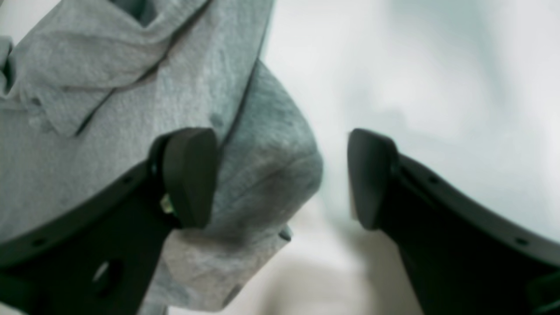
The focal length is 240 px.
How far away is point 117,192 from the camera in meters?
0.07

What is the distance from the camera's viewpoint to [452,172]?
0.10 metres

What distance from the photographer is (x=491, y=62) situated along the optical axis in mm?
91

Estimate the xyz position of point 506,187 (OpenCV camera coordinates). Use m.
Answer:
(0.086, 0.011, 0.090)

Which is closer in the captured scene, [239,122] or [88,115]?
[239,122]

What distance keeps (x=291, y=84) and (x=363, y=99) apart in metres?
0.04

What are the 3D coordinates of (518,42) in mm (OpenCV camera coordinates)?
(88, -43, 87)

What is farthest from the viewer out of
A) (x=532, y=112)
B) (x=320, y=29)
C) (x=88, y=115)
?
(x=88, y=115)

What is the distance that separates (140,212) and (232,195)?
0.04 meters

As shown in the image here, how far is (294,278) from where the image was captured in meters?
0.13

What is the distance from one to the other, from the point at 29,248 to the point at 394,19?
0.14 metres

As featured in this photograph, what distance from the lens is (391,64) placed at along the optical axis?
10.6 centimetres

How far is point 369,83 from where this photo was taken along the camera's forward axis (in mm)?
110

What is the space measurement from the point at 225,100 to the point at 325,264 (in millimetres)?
94

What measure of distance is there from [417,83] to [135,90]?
15.7 cm

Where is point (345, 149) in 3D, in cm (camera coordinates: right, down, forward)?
(3.1, -0.4, 11.6)

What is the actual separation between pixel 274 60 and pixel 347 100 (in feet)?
0.13

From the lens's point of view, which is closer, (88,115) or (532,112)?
(532,112)

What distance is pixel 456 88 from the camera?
0.315 ft

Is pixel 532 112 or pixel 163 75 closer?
pixel 532 112

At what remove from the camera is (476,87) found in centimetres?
9.3

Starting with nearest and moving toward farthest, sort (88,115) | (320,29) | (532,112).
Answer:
(532,112) → (320,29) → (88,115)

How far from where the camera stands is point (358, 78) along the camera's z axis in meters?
0.11
